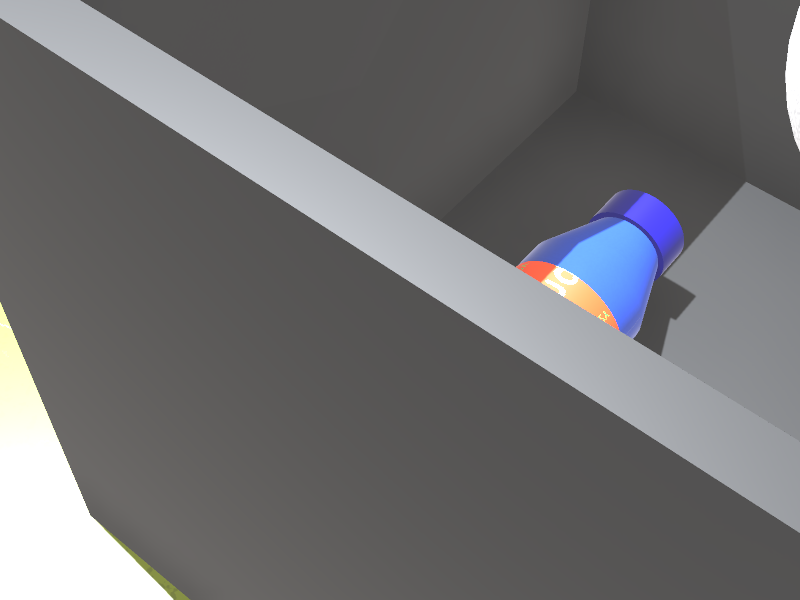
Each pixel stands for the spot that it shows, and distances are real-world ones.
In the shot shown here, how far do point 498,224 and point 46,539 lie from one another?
0.190 metres

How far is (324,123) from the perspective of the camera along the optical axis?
1.165ft

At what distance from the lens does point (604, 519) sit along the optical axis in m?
0.171

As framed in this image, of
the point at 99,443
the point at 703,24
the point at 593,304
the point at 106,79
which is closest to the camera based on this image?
the point at 106,79

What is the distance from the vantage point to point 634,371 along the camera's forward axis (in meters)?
0.156

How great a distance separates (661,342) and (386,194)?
0.878 ft

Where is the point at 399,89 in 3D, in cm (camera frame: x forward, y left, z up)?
(38.0, 0.0, 6.4)

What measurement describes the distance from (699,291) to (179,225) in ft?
0.900

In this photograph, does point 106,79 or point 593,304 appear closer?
point 106,79

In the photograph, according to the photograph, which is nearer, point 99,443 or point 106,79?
point 106,79

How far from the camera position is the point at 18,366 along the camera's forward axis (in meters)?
0.421

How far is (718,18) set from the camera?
427 millimetres

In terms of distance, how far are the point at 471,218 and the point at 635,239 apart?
2.89 inches

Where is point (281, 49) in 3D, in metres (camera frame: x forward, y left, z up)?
(0.319, 0.030, 0.064)

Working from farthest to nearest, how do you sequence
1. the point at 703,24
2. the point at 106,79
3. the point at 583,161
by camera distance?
1. the point at 583,161
2. the point at 703,24
3. the point at 106,79

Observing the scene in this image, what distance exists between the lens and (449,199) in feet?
1.487

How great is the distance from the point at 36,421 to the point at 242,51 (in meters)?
0.164

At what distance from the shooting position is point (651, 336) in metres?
0.425

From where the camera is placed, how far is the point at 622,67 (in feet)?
1.549

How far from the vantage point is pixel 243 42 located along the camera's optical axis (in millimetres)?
305

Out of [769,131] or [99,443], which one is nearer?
[99,443]

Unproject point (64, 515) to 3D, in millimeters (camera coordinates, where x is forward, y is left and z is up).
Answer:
(387, 104, -67)
